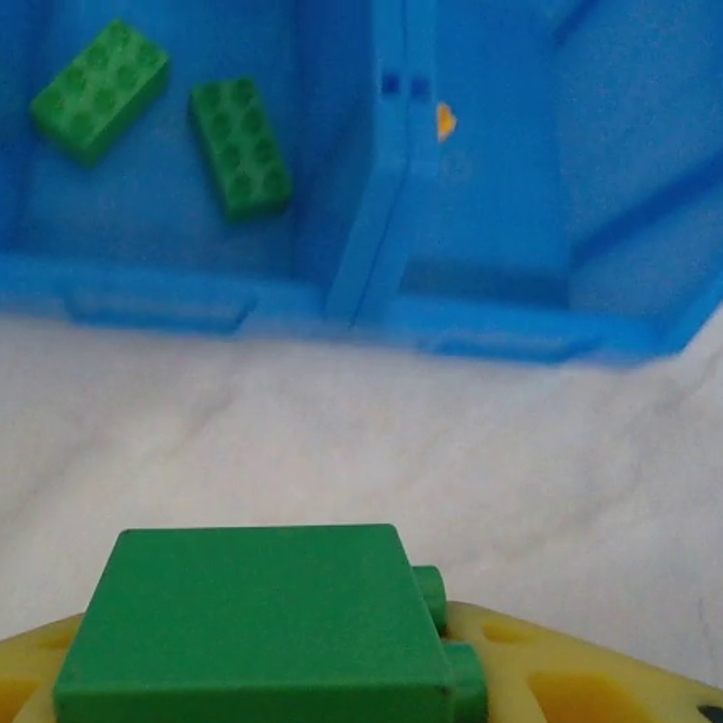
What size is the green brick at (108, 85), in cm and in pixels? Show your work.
True size ≈ 6.5 cm
Edges: (55, 141), (151, 42)
Size in the image = √((151 - 55)² + (141 - 42)²) = 138 px
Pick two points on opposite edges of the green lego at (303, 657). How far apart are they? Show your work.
True size ≈ 4.4 cm
Edges: (66, 657), (476, 657)
Size in the image = 476 - 66 = 410 px
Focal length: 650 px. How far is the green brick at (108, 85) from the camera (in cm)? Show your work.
Depth = focal length × true size / size in the image = 650 × 6.5 / 138 = 30.6 cm
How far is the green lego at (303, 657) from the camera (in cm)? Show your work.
Depth = focal length × true size / size in the image = 650 × 4.4 / 410 = 7.0 cm
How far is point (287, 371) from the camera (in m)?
0.304
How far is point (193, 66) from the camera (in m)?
0.323
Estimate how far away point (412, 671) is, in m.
0.063
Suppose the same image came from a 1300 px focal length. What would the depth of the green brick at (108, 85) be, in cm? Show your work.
Depth = focal length × true size / size in the image = 1300 × 6.5 / 138 = 61.2 cm
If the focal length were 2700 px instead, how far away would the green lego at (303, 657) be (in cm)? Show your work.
Depth = focal length × true size / size in the image = 2700 × 4.4 / 410 = 29.0 cm
